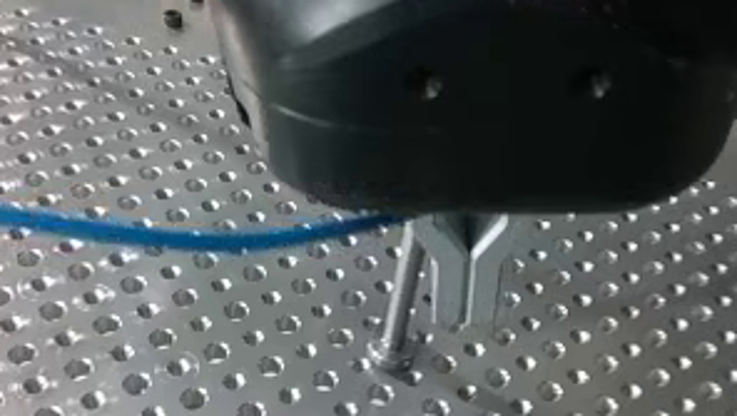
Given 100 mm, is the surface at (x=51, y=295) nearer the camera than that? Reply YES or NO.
NO
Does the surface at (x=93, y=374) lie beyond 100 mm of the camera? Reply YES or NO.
YES
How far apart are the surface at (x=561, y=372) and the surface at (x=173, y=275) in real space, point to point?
153 mm
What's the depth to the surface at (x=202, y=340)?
271 mm
